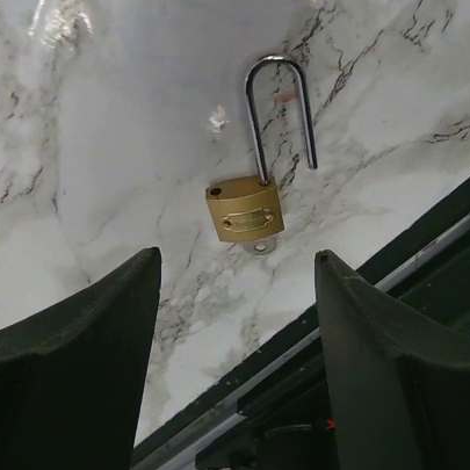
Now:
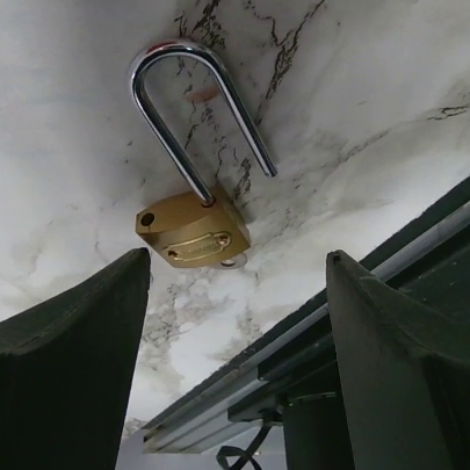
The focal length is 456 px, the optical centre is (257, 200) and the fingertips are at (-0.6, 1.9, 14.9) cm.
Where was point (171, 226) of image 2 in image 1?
[235, 196]
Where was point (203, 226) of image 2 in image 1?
[258, 200]
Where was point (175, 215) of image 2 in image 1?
[238, 189]
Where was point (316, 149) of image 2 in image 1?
[346, 153]
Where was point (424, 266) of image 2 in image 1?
[404, 288]
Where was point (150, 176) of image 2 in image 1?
[225, 158]
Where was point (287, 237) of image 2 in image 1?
[307, 233]
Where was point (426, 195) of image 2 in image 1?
[415, 209]
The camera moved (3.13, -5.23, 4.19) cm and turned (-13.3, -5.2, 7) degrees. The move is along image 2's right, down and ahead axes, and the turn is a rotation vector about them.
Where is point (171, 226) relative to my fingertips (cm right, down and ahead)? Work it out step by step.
Same point in image 1: (235, 196)
Lens distortion: small
Without the rotation = (235, 196) rotated by (13.3, 5.2, -7) degrees = (270, 88)
Parallax in y = 88 - 226 = -138 px
Pixels from centre = 88 - 200 = -112 px
Depth = (focal length * move down - pixels from centre * move ahead) / parallax = (456 * (-5.23) - (-112) * 4.19) / (-138) = (-2384.88 - (-469.28)) / (-138) = -1915.6 / (-138) = 13.9 cm
Right of the camera = (x - centre x) * depth / focal length = (171 - 257) * 13.9 / 456 = -2.6 cm
Down from the camera = (y - centre y) * depth / focal length = (226 - 200) * 13.9 / 456 = 0.8 cm
Offset = (right, down, depth) - fingertips = (-2.6, 0.8, 13.9) - (-0.6, 1.9, 14.9) = (-2.0, -1.1, -1.0) cm
If I closed now, would that point be between the fingertips? maybe
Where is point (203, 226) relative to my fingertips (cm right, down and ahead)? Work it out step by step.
Same point in image 1: (258, 200)
Lens distortion: small
Without the rotation = (258, 200) rotated by (13.3, 5.2, -7) degrees = (294, 89)
Parallax in y = 89 - 226 = -137 px
Pixels from centre = 89 - 200 = -111 px
Depth = (focal length * move down - pixels from centre * move ahead) / parallax = (456 * (-5.23) - (-111) * 4.19) / (-137) = (-2384.88 - (-465.09)) / (-137) = -1919.79 / (-137) = 14.0 cm
Right of the camera = (x - centre x) * depth / focal length = (203 - 257) * 14.0 / 456 = -1.7 cm
Down from the camera = (y - centre y) * depth / focal length = (226 - 200) * 14.0 / 456 = 0.8 cm
Offset = (right, down, depth) - fingertips = (-1.7, 0.8, 14.0) - (-0.6, 1.9, 14.9) = (-1.1, -1.1, -0.9) cm
If I closed now, would that point be between the fingertips? maybe
